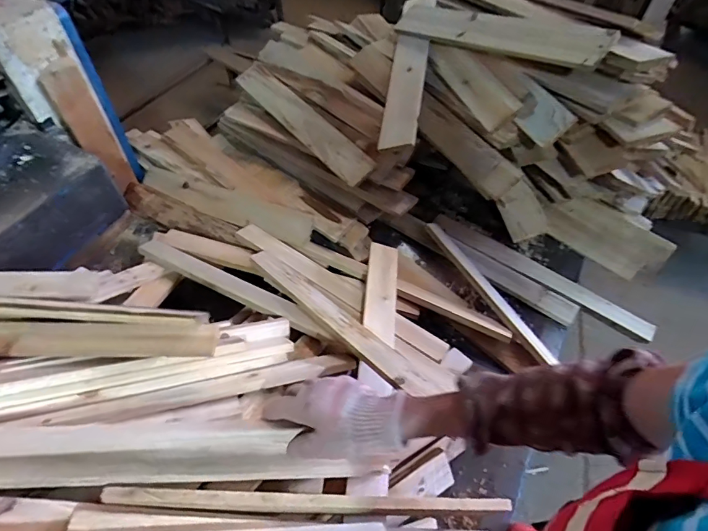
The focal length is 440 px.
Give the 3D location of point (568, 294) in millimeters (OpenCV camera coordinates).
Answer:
(431, 58, 877)

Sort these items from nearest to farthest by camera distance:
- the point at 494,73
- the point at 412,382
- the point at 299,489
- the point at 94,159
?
the point at 299,489
the point at 412,382
the point at 94,159
the point at 494,73

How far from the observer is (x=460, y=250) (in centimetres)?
95.1

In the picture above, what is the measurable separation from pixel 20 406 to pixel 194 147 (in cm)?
76.8

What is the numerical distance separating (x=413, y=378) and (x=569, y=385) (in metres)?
0.257

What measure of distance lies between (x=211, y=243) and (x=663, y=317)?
1771mm

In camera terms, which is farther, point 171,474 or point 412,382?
point 412,382

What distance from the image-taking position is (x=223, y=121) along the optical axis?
1.116 m

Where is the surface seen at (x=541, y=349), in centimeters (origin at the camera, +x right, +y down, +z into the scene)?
(34.4, 15.5, 79.7)

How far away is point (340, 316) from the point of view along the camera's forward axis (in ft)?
2.367

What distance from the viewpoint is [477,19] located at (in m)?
0.945

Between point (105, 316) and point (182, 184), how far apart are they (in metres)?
0.559

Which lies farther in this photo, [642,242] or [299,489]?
[642,242]

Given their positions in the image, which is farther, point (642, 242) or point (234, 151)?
point (234, 151)

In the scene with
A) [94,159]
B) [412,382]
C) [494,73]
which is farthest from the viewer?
[494,73]

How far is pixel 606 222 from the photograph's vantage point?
3.072 feet

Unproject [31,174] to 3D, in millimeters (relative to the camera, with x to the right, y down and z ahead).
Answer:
(-545, -154, 737)

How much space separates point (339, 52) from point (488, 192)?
0.629 metres

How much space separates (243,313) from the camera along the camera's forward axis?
786mm

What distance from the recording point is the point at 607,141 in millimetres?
832

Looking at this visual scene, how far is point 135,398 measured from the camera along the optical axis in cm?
55.2

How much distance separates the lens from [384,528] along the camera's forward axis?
51.8 cm

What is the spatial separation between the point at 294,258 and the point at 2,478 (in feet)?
1.766
